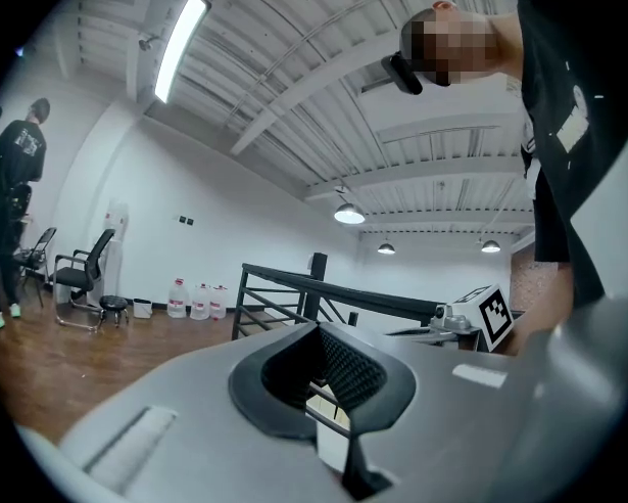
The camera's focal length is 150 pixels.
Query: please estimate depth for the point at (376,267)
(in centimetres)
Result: It's about 540.7 cm away.
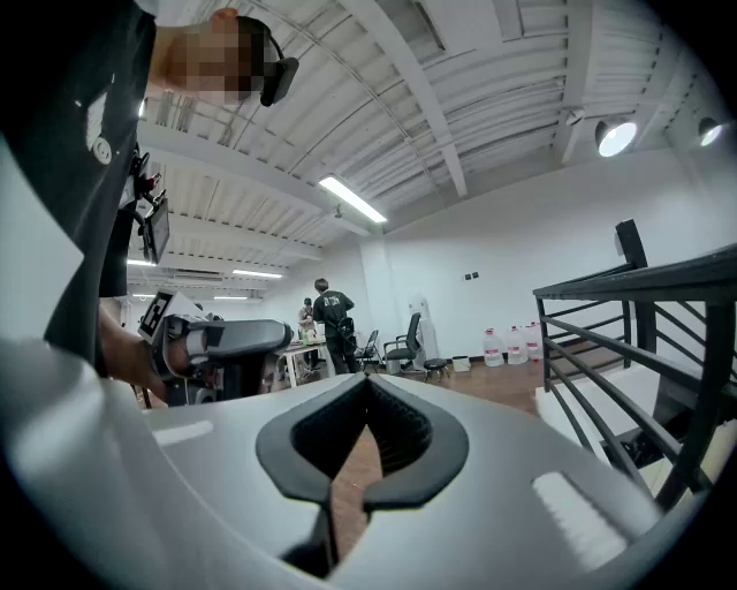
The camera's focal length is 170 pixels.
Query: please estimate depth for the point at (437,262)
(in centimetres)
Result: It's about 262.4 cm away.
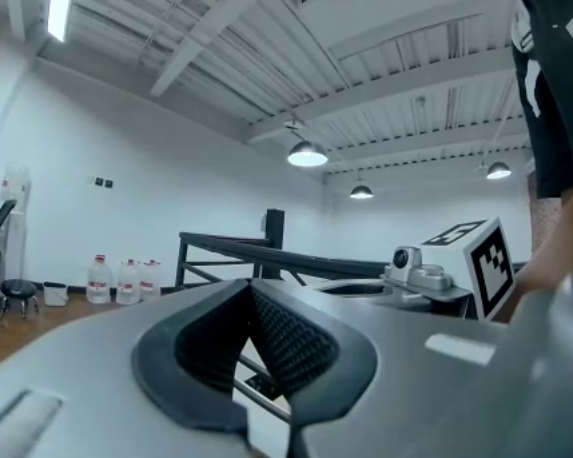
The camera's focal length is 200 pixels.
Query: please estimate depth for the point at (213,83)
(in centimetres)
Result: It's about 197.8 cm away.
